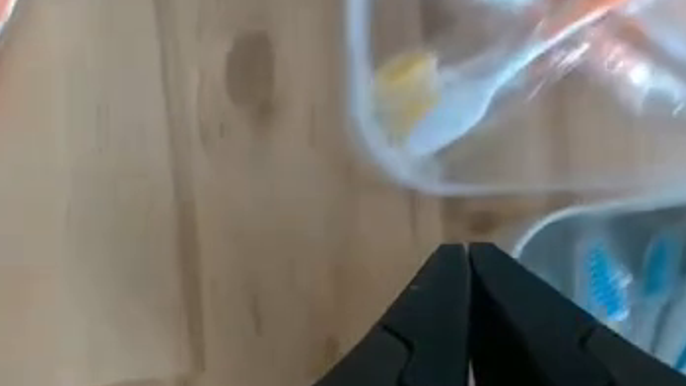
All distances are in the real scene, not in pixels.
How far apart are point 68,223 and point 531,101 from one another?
17.2 centimetres

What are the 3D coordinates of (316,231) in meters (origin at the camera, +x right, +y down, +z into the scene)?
(-0.009, 0.013, 0.231)

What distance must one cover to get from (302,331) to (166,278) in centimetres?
4.9

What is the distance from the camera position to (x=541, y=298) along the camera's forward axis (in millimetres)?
79

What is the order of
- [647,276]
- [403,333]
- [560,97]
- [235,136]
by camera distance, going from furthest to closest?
[560,97]
[235,136]
[647,276]
[403,333]

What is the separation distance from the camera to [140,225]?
0.222 metres

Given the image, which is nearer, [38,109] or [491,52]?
[38,109]

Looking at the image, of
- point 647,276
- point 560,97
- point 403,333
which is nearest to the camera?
point 403,333

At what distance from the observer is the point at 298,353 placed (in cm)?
22.8

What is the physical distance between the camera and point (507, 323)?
0.074m

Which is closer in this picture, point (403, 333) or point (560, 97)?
point (403, 333)

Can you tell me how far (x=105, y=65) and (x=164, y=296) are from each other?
0.263 ft

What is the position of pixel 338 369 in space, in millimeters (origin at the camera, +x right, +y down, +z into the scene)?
(0, 17, 65)

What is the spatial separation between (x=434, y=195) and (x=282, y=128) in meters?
0.061

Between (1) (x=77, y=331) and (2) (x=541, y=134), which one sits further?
(2) (x=541, y=134)

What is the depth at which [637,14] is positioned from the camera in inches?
10.12

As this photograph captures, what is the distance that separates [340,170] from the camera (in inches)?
9.20

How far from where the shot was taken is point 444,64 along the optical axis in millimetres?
242

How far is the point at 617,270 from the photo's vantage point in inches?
8.38

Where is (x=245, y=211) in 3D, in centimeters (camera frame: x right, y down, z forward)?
(-3.3, 0.6, 22.8)

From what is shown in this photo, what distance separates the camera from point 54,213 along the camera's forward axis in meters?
0.218

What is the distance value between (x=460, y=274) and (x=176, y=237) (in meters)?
0.153

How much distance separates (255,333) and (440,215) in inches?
3.07
